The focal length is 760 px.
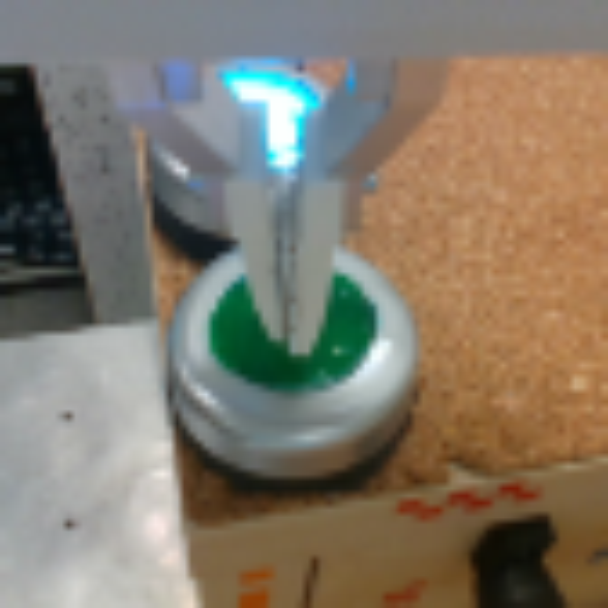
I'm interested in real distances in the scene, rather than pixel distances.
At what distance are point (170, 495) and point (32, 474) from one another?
126mm

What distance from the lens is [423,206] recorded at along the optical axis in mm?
283

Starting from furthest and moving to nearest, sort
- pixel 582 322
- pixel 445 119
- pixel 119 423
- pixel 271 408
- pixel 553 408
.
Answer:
pixel 119 423 > pixel 445 119 > pixel 582 322 > pixel 553 408 > pixel 271 408

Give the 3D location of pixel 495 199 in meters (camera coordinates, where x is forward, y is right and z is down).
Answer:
(0.288, 0.069, -0.040)

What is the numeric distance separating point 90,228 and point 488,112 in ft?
4.260

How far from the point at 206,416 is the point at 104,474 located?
1.777ft

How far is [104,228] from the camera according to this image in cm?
151.6

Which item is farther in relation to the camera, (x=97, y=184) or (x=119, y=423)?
(x=97, y=184)

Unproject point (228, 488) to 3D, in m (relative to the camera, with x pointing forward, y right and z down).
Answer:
(0.210, -0.023, 0.051)

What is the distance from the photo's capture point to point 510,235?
0.277 m

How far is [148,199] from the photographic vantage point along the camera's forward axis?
0.907 ft

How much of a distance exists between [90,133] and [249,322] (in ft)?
4.081

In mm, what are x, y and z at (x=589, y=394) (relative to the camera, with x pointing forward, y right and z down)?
(236, 86, 28)

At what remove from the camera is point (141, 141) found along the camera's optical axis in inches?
11.38

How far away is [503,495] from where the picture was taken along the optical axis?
0.233 meters

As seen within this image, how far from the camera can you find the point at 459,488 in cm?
22.0

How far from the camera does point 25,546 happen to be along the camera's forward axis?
0.651m

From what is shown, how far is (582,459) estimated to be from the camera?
8.90 inches

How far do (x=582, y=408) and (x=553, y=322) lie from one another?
0.033 meters

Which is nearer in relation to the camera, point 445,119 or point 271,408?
point 271,408

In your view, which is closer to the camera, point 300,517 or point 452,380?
point 300,517

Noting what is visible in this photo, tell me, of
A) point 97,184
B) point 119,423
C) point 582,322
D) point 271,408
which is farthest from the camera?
point 97,184

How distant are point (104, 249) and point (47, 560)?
0.994m
